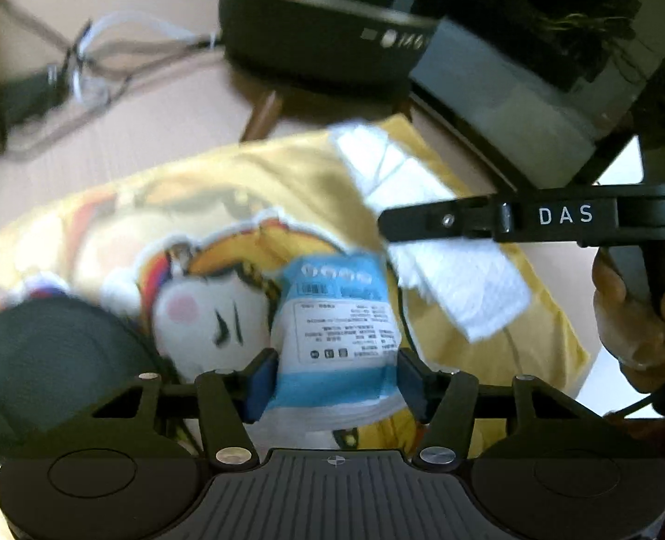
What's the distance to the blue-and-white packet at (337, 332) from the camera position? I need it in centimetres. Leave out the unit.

14.5

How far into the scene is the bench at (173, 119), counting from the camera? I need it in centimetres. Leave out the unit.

28.7

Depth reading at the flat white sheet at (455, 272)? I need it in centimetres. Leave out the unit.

16.0

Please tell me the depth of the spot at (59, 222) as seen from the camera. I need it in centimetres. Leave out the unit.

19.5

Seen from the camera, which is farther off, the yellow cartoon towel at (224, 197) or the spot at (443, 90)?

spot at (443, 90)

